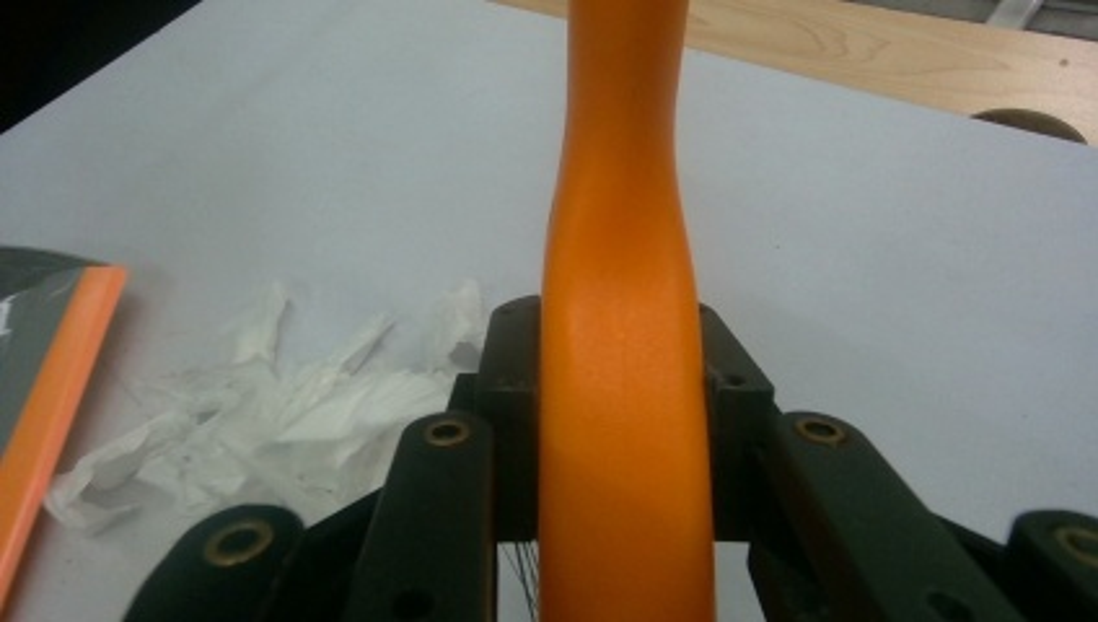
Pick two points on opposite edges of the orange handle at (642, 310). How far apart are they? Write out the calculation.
True size ≈ 2.3 cm
Opposite edges: (545, 313), (698, 309)
Apparent size = sqrt((698 - 545)^2 + (313 - 309)^2) = 153 px
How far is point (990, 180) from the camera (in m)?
0.215
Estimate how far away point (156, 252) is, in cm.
28.8
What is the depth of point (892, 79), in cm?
27.8
